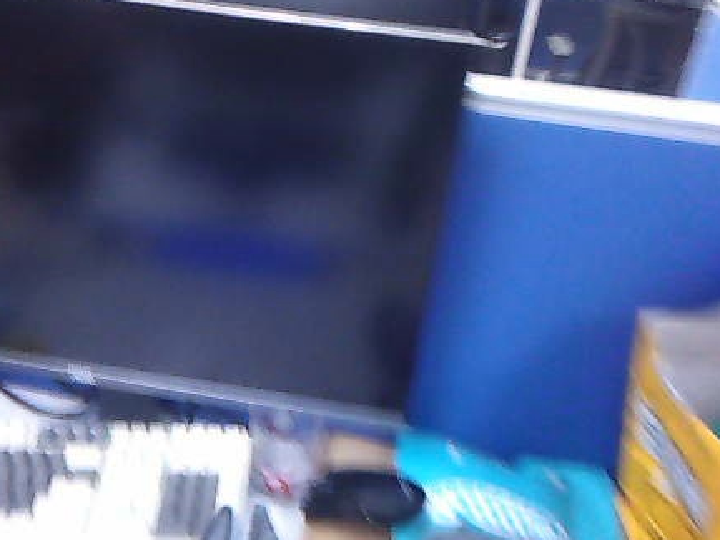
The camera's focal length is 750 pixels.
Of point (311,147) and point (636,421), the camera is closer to point (311,147).
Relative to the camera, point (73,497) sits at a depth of 75.9 cm.
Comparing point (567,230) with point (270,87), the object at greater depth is point (567,230).
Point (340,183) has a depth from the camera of 58.8 cm.
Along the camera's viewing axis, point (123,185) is 61.3 cm out.
